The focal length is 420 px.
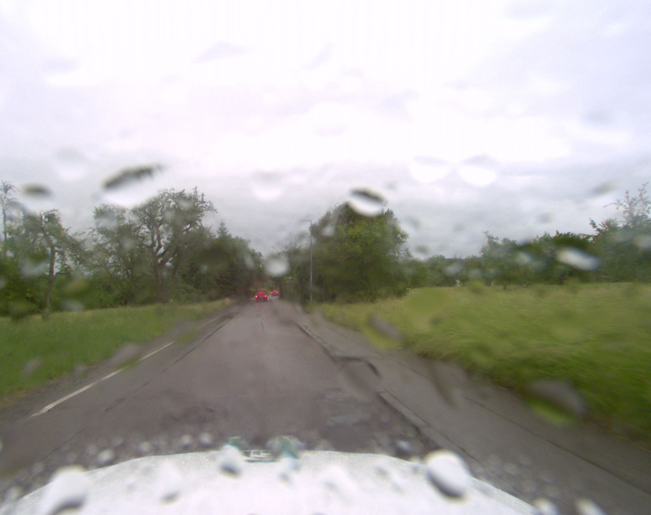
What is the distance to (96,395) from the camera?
5.91m

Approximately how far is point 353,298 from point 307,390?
22.0m

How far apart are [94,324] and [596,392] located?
1537cm

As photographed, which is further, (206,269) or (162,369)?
(206,269)

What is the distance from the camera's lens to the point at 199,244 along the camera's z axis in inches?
1349

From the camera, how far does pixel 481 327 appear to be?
8.74 meters

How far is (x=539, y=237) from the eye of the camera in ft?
237

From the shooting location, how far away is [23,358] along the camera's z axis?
7.22 meters

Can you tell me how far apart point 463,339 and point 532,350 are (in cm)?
178

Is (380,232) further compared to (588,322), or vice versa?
(380,232)

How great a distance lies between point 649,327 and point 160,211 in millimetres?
30127

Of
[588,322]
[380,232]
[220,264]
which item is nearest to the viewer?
[588,322]

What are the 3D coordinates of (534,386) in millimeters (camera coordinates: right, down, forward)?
(2571, 1626, 5651)

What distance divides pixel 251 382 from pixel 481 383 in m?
3.57

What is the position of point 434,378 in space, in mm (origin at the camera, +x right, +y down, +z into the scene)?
(1691, 1921, 6922)

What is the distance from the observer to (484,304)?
33.3 ft

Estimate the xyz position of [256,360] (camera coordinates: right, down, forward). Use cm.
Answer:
(-166, 242, 956)

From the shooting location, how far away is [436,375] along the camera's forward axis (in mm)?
7164

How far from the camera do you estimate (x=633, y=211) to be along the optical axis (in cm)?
3347

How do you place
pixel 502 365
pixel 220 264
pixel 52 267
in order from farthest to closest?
1. pixel 220 264
2. pixel 52 267
3. pixel 502 365

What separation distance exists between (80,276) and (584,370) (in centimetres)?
6107

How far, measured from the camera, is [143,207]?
32388mm
